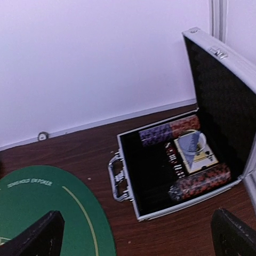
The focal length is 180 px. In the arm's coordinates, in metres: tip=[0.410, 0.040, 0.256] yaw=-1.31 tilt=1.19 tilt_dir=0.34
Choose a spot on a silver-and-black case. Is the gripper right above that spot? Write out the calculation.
Silver-and-black case: pixel (126, 181)
Spot straight below the gripper: (166, 252)
Gap right in the picture ≈ -0.066 m
Gap up in the picture ≈ 0.144 m
Picture right, in the arm's axes = (cos(yaw), sin(yaw)) = (cos(-1.31), sin(-1.31)) = (0.258, -0.966)
Picture up, in the arm's axes = (-sin(yaw), cos(yaw)) = (0.966, 0.258)
Move = gap right × picture right + gap up × picture up = -0.066 × (0.258, -0.966) + 0.144 × (0.966, 0.258) = (0.122, 0.101) m
Target = tip + move = (0.410, 0.040) + (0.122, 0.101) = (0.532, 0.141) m
Distance to move = √(0.122² + 0.101²) = 0.158 m
Lined up (within 0.02 m)? 0.158 ≥ 0.02, so no
